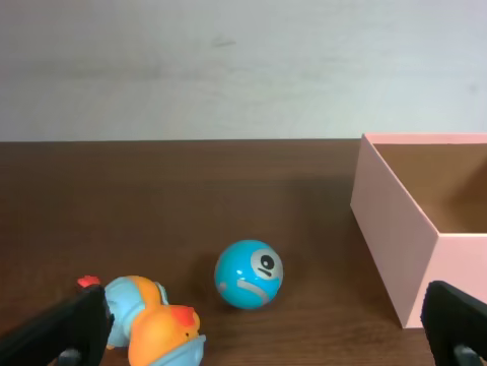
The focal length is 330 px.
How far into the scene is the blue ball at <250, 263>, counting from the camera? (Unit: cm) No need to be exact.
26 cm from the camera.
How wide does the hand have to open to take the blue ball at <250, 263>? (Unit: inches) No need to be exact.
I'd put it at 2 in.
